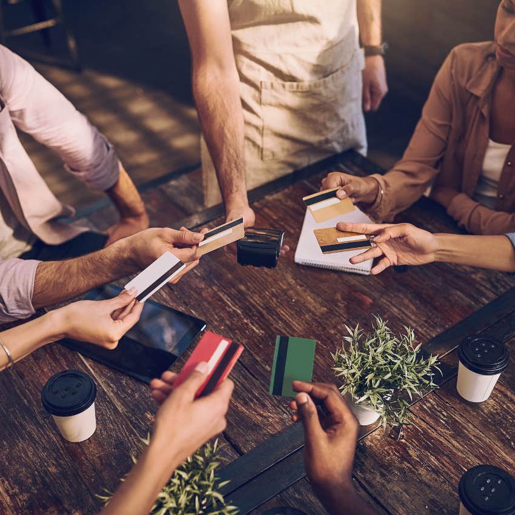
I'm wondering how far the paper coffee cup @ x=71, y=403 is from the spiral notebook @ x=329, y=260.
Answer:
0.51 m
Work out which of the spiral notebook and the paper coffee cup @ x=71, y=403 is closer to the camera.
Answer:
The paper coffee cup
Can you tell how far the tablet is from the camera?
Answer:
1.35 m
How much extra distance from the camera does the spot at x=34, y=108 have compared with the gold credit card @ x=340, y=240?
Answer:
0.25 m
How far away does the credit card @ x=214, y=360 sit from the point where this was shot?
Answer:
1.15 m
Of the green credit card @ x=291, y=364 and the spot at x=300, y=260, which lies nearer to the camera?
Answer:
The green credit card @ x=291, y=364
Depth comparison between the spot at x=477, y=112 and the spot at x=63, y=405: which is farther?
Answer:
The spot at x=477, y=112
